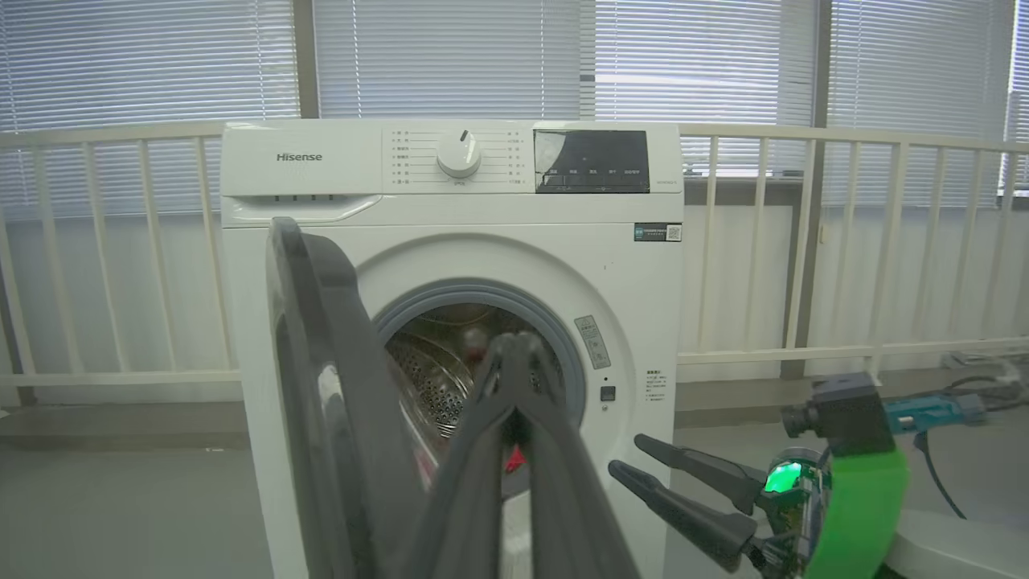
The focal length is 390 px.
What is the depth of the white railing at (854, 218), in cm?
142.4
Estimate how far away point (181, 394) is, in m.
1.319
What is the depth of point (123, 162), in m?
1.032
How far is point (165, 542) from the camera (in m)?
0.850
